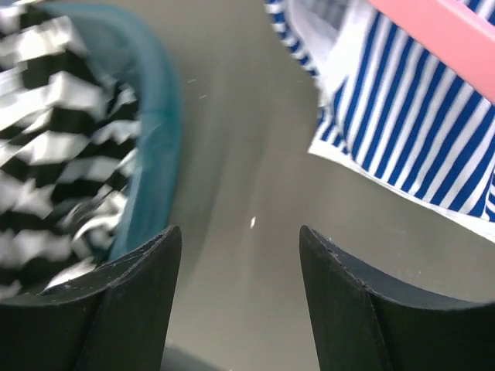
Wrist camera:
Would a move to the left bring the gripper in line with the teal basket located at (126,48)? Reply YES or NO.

YES

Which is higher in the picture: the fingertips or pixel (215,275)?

the fingertips

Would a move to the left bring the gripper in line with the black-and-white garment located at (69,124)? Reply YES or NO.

YES

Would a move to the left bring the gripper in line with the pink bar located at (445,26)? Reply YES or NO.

NO

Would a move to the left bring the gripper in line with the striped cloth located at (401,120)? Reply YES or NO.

NO

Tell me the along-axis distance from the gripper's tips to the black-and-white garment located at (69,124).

8.2 centimeters

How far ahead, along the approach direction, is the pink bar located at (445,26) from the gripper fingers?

3.3 centimeters

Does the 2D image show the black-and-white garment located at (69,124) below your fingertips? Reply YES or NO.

NO

